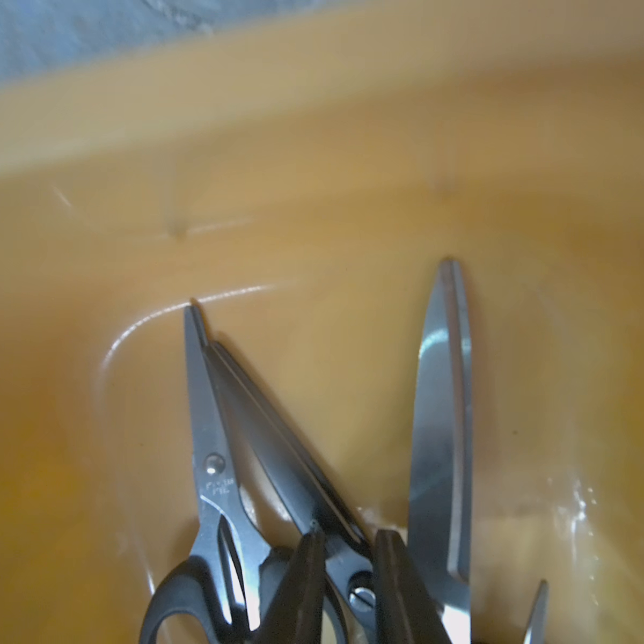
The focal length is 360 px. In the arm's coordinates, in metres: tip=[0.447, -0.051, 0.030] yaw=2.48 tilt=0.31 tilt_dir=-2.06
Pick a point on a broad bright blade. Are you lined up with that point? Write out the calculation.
Broad bright blade: pixel (443, 417)
Where the gripper would land: (356, 523)
Gap right in the image: about 0.022 m
Gap up in the image: about 0.032 m
Image right, in the arm's axes = (cos(yaw), sin(yaw)) = (cos(2.48), sin(2.48)) = (-0.789, 0.614)
Image up, in the arm's axes = (-sin(yaw), cos(yaw)) = (-0.614, -0.789)
Move = gap right * image right + gap up * image up = 0.022 * (-0.789, 0.614) + 0.032 * (-0.614, -0.789) = (-0.037, -0.012) m
Goal = tip + move = (0.447, -0.051) + (-0.037, -0.012) = (0.410, -0.063) m
Distance to move = sqrt((-0.037)^2 + (-0.012)^2) = 0.039 m
Lined up (within 0.02 m)? 0.039 >= 0.02, so no
